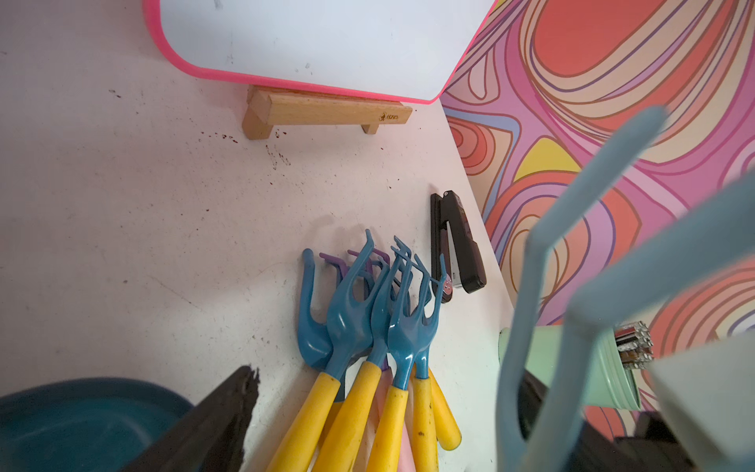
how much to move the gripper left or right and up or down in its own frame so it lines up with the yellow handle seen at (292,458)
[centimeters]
left by 5.3 centimeters, down by 10.2 centimeters
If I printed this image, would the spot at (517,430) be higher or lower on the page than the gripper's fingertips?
lower
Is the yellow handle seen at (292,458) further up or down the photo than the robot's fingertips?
down
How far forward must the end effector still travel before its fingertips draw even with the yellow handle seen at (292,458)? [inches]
approximately 1.0 inches
